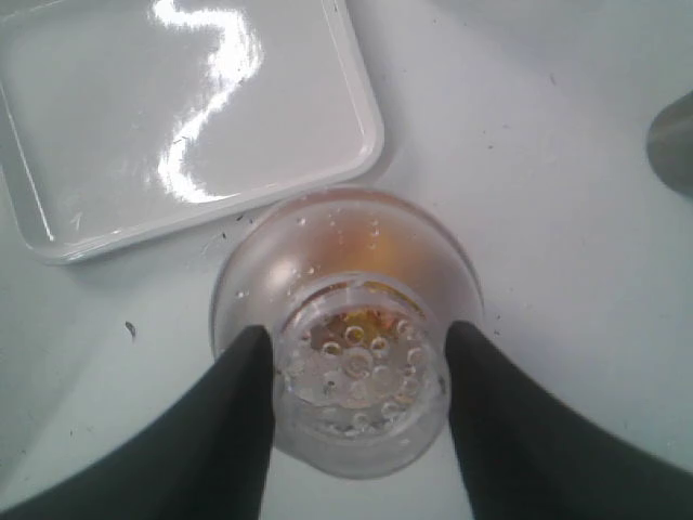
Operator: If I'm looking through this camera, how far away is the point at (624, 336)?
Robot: Around 13.1 in.
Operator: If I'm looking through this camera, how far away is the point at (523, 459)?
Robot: Around 2.9 in.
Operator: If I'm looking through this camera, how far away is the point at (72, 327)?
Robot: Around 13.3 in.
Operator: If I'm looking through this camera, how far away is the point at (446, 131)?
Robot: Around 13.3 in.
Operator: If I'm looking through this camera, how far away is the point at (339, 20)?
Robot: Around 13.5 in.
